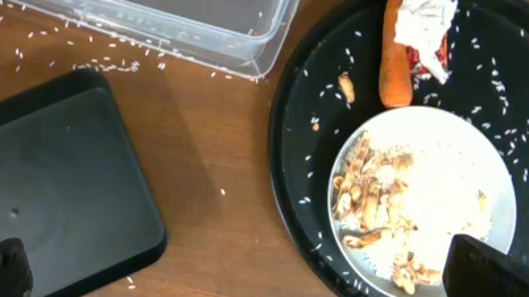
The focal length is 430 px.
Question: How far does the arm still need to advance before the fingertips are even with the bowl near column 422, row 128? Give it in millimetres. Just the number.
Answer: 308

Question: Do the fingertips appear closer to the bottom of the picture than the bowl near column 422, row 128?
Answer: yes

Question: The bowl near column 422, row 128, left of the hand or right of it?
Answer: right

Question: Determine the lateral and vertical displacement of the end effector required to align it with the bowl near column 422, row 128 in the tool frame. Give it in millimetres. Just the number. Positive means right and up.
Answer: 183, -135

